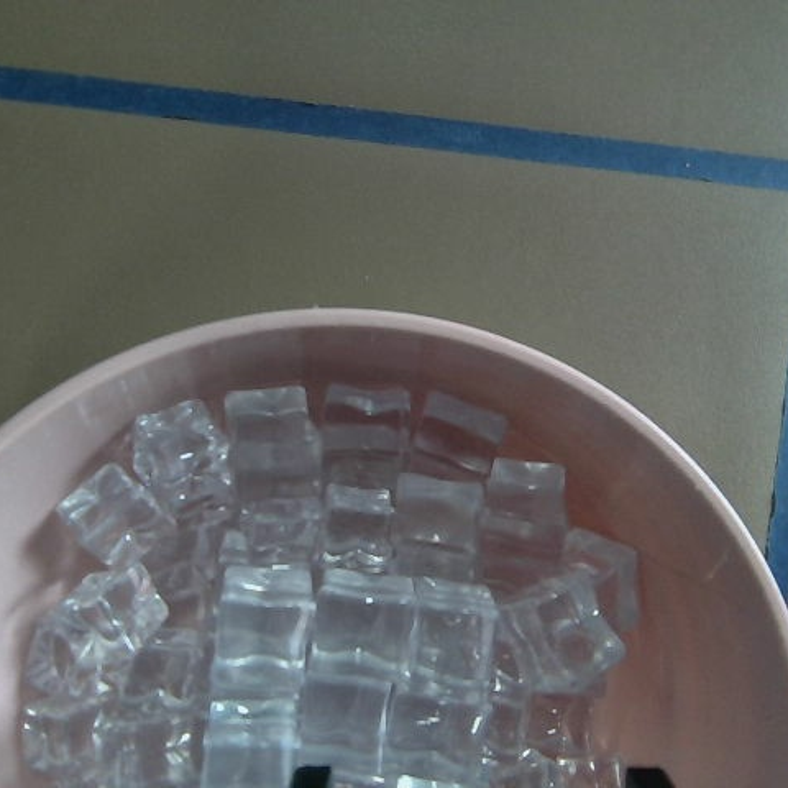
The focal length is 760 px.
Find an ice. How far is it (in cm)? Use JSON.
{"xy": [117, 521], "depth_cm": 19.2}
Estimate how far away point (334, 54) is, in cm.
24.1
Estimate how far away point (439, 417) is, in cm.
20.3
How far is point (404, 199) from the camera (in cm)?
24.5
